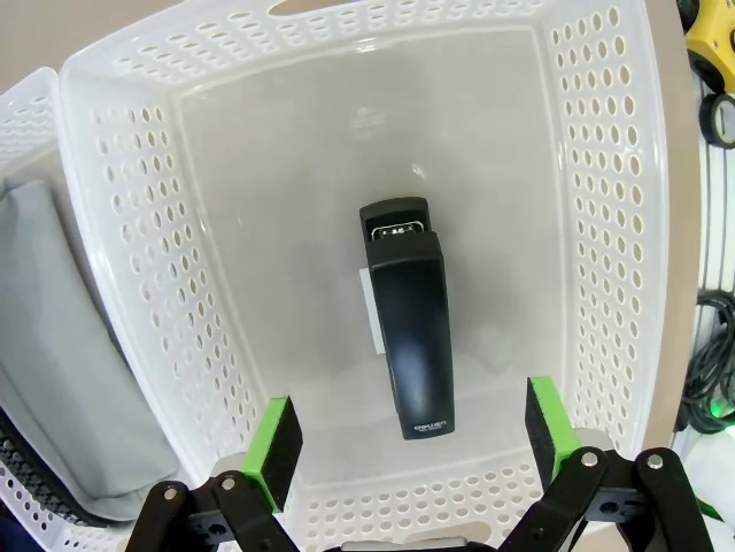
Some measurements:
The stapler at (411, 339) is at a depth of 166 mm.
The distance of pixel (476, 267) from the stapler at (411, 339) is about 65 mm.
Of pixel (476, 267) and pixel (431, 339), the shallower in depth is pixel (431, 339).
